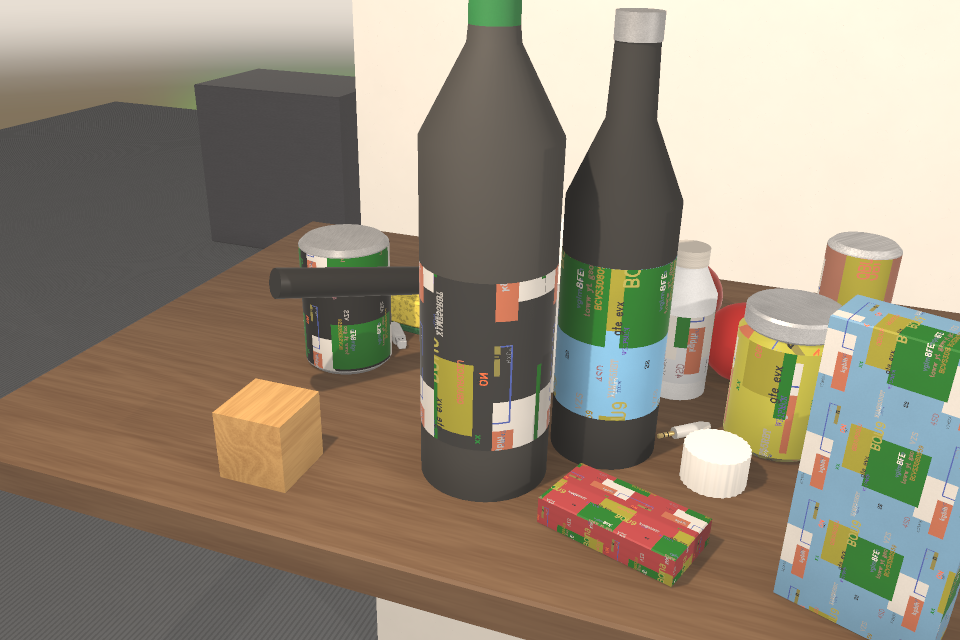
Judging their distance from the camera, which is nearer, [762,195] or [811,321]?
[811,321]

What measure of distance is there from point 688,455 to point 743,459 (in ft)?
0.116

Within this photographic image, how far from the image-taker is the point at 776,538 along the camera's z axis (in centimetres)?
54.3

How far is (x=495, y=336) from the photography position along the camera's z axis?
52.1 cm

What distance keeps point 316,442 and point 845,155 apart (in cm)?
70.9

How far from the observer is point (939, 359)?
1.303 ft

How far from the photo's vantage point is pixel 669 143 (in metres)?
1.052

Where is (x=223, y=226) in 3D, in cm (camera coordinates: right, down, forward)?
(-105.1, -38.3, 355.5)

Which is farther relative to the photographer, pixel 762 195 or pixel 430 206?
pixel 762 195

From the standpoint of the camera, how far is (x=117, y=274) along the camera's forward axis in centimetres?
325.6

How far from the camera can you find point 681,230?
1.089 metres

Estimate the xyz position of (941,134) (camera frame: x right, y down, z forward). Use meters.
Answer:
(0.504, -0.202, 0.947)

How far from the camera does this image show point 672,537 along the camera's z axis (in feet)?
1.674

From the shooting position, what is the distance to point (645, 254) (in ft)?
1.779

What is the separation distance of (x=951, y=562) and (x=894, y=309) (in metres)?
0.126

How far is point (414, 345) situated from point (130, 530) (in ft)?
4.601

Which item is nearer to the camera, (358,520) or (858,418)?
(858,418)
